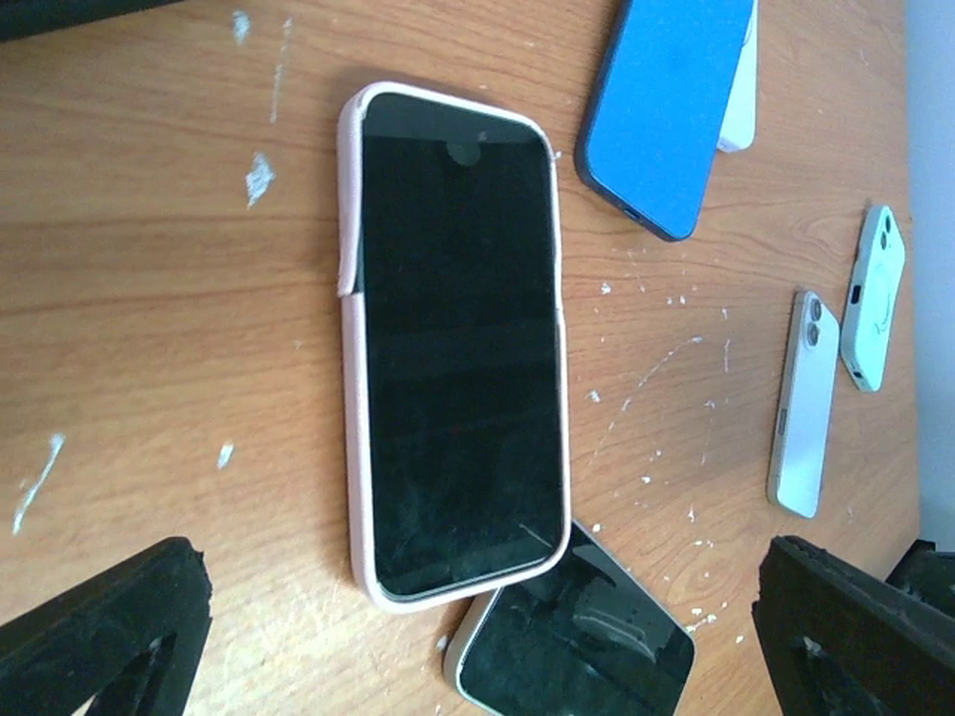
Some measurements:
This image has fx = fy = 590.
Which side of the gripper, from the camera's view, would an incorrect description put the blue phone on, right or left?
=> left
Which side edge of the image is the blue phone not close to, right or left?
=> left
